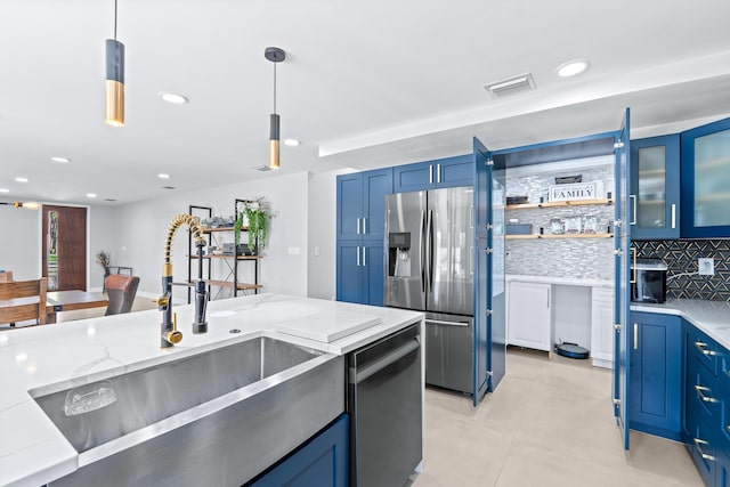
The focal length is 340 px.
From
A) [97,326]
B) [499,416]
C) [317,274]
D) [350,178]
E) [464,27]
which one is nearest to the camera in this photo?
[97,326]

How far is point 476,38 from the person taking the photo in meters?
1.89

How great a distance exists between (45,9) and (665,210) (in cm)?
399

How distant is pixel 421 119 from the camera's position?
3.08 metres

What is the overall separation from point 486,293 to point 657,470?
1475mm

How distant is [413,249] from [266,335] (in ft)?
6.29

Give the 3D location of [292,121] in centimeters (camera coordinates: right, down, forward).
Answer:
(-66, -112, 311)

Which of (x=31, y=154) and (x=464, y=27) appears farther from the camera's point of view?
(x=31, y=154)

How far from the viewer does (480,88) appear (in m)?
2.47

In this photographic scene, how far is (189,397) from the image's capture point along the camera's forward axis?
1290 millimetres

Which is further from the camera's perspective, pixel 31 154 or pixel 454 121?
pixel 31 154

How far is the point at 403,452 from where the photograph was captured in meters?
1.69

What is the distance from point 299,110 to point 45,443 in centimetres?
268

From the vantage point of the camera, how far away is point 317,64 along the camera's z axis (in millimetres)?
2152

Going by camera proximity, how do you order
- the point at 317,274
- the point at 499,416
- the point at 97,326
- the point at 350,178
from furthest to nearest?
the point at 317,274 → the point at 350,178 → the point at 499,416 → the point at 97,326

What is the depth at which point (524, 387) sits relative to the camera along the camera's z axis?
10.3 feet

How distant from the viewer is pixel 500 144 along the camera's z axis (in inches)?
132

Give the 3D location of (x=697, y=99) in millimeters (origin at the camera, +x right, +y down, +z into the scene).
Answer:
(2264, -979, 2311)

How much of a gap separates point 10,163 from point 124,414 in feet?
18.9

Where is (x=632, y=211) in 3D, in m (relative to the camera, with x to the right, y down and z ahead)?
(2.06, -0.25, 2.61)

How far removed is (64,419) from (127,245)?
980 centimetres

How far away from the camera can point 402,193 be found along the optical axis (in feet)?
11.0

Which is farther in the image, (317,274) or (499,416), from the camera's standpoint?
(317,274)
